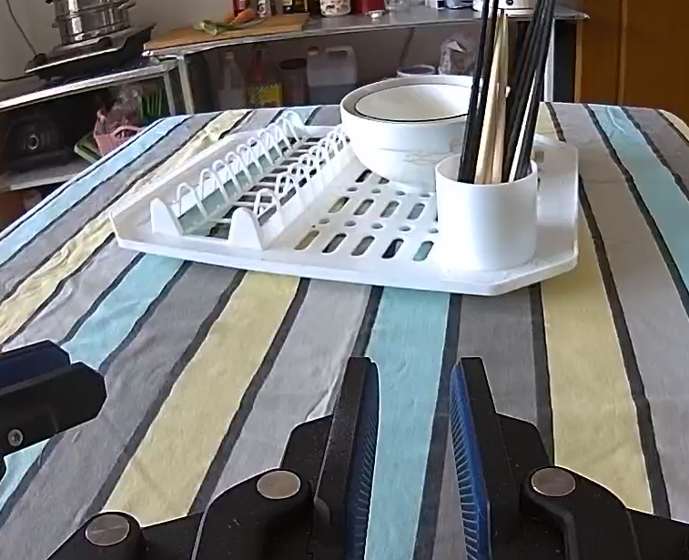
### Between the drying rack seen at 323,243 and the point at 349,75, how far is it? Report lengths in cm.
140.6 centimetres

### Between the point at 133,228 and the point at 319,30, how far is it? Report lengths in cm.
104.5 centimetres

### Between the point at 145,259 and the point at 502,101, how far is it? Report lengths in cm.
30.5 centimetres

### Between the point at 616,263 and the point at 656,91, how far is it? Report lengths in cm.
151.1 centimetres

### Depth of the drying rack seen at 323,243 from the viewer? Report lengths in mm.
419 millimetres

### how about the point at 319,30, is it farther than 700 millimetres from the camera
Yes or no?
yes

